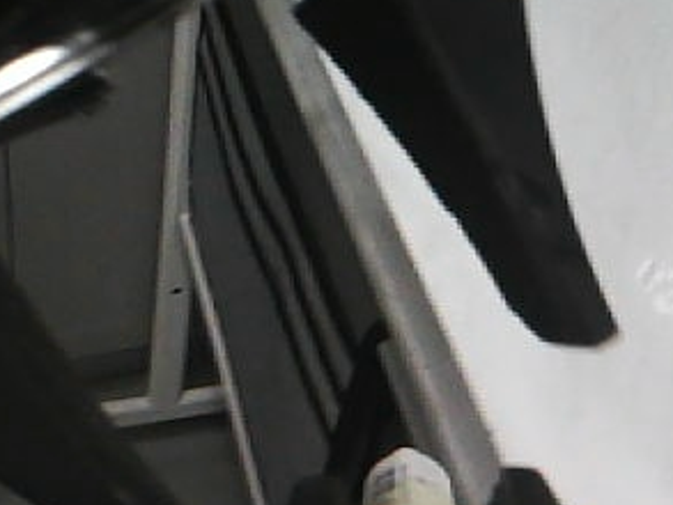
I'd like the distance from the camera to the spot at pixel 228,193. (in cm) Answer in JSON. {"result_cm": 85.6}
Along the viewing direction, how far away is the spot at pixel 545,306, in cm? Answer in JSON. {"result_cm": 14.7}
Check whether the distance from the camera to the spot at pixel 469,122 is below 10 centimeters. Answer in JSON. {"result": false}
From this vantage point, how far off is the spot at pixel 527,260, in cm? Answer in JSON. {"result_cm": 14.5}
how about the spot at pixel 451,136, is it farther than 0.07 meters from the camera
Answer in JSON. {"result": true}
